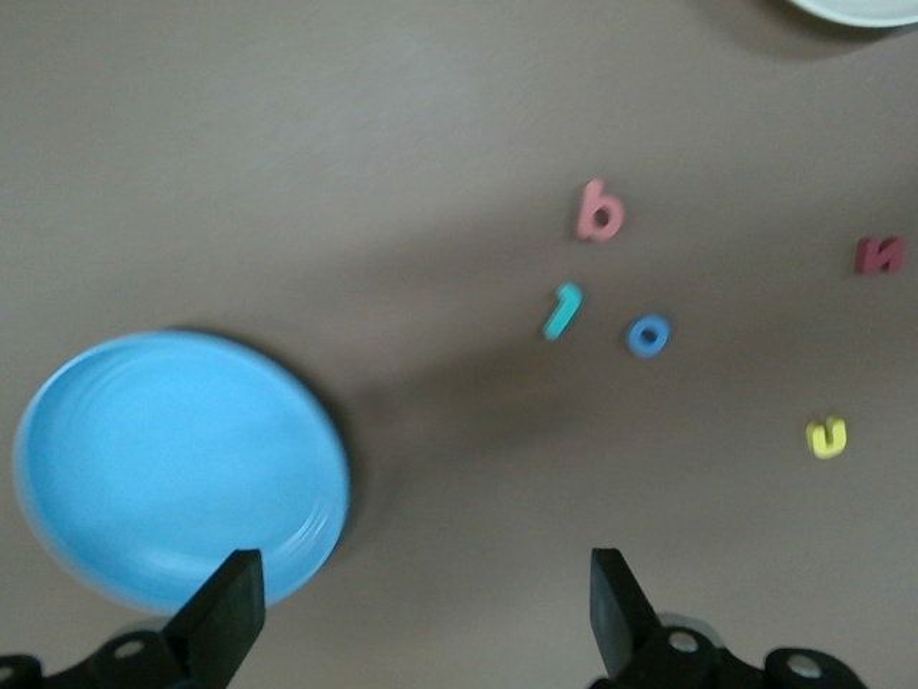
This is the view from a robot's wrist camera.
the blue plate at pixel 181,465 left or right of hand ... left
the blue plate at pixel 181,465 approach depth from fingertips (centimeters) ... 18.9
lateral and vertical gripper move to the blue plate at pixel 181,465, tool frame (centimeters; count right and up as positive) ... [-17.2, -2.8]
